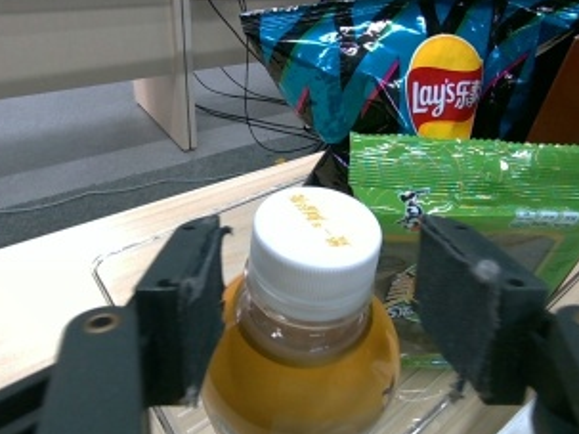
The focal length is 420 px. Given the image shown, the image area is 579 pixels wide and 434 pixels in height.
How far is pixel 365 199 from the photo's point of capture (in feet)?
0.536

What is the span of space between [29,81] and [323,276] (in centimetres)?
148.0

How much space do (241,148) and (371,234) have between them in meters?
1.737

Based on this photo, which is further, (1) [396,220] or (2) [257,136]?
(2) [257,136]

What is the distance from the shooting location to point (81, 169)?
1555 mm

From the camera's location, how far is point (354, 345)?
0.086 meters

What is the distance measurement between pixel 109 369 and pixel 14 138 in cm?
199.4

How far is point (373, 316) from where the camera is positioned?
92 millimetres

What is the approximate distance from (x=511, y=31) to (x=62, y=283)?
32.3cm

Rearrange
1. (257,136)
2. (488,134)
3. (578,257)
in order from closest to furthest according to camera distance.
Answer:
(578,257) → (488,134) → (257,136)

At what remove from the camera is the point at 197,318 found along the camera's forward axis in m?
0.073

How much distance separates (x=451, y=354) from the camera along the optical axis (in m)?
0.087

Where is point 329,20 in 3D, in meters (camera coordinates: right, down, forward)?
(0.018, -0.090, 0.189)

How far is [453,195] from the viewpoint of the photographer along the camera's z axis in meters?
0.166

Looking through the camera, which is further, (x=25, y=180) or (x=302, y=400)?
(x=25, y=180)

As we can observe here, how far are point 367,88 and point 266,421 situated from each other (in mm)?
146

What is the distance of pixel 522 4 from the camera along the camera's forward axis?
209mm

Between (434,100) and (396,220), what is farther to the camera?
(434,100)

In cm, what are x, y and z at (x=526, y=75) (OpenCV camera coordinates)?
(12.5, -7.5, 21.8)

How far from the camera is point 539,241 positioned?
0.180 m

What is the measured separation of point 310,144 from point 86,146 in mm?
939

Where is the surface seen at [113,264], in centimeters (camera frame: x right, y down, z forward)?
(-13.4, 3.6, 31.4)

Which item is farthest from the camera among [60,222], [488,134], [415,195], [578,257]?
[60,222]
